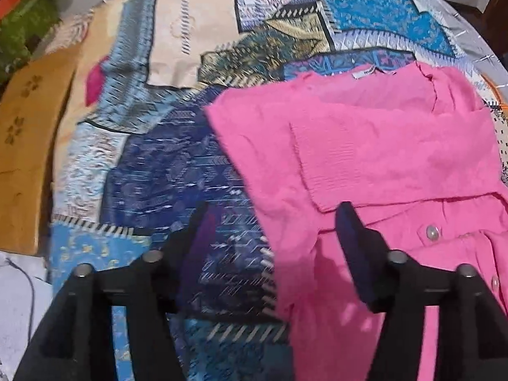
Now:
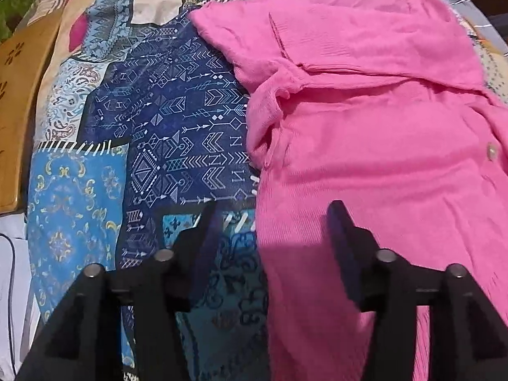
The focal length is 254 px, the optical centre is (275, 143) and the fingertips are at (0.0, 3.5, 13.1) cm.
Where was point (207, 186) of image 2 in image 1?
[225, 302]
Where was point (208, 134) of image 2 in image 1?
[225, 254]
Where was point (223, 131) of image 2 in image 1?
[240, 252]
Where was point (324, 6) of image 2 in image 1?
[346, 108]
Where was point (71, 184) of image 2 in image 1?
[95, 261]
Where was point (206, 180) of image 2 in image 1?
[224, 297]
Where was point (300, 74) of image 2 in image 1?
[316, 215]
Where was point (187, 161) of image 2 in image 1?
[207, 277]
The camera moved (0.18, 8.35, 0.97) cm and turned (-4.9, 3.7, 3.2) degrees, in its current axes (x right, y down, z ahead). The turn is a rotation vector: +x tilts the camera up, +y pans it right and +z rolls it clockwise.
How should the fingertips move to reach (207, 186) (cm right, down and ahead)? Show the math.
In image 1: (225, 302)
Lens distortion: too large to triangulate
Depth by eye ≈ 16.6 cm
Right of the camera ≈ -4.6 cm
Down from the camera ≈ 2.9 cm
Offset = (right, down, depth) - fingertips = (-4.6, 2.9, 16.6) - (0.0, 3.5, 13.1) = (-4.6, -0.6, 3.5) cm
Between the fingers? no
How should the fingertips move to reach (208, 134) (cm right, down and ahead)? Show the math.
In image 1: (225, 254)
Lens distortion: too large to triangulate
Depth by eye ≈ 18.4 cm
Right of the camera ≈ -5.0 cm
Down from the camera ≈ -0.7 cm
Offset = (right, down, depth) - fingertips = (-5.0, -0.7, 18.4) - (0.0, 3.5, 13.1) = (-5.0, -4.2, 5.3) cm
Between the fingers? no
